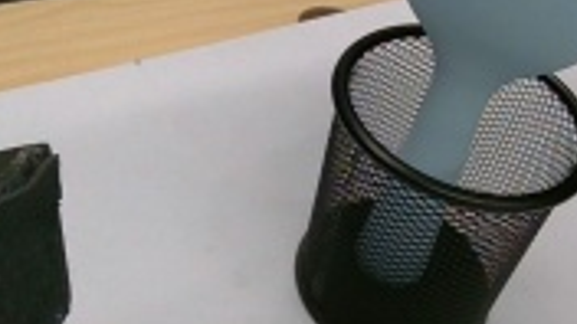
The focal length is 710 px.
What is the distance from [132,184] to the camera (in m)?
0.316

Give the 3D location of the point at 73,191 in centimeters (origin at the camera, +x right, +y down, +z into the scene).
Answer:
(-8.9, 1.3, 30.8)

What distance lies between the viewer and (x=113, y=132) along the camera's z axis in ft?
1.108

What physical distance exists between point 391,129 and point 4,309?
0.219 meters

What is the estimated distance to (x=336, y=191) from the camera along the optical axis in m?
0.241

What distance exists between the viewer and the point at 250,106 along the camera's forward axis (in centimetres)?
36.6

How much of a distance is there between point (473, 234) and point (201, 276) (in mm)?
118

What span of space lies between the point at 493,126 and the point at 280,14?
0.767 feet

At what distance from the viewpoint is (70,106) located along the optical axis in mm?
346

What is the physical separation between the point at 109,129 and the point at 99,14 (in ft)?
0.415

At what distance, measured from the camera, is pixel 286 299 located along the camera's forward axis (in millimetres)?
285

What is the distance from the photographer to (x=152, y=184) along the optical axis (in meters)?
0.318

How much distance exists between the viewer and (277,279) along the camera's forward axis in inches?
11.46

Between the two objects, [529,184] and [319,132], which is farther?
[319,132]

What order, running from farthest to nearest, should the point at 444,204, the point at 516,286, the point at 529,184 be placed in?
1. the point at 516,286
2. the point at 529,184
3. the point at 444,204

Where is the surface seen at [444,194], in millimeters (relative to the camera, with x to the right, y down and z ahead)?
(45, 10, 202)

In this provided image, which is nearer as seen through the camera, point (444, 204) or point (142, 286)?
point (444, 204)
